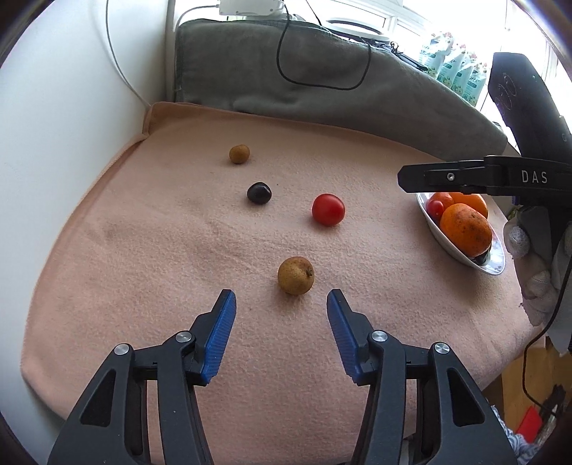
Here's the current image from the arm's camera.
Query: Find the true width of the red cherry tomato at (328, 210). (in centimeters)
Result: Approximately 3.2 centimeters.
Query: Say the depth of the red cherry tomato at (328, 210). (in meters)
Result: Its depth is about 0.205 meters.
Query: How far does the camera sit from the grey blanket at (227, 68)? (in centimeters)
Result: I'd say 29.1 centimeters.
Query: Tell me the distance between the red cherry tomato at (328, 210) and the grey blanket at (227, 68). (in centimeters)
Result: Estimated: 31.4 centimeters.
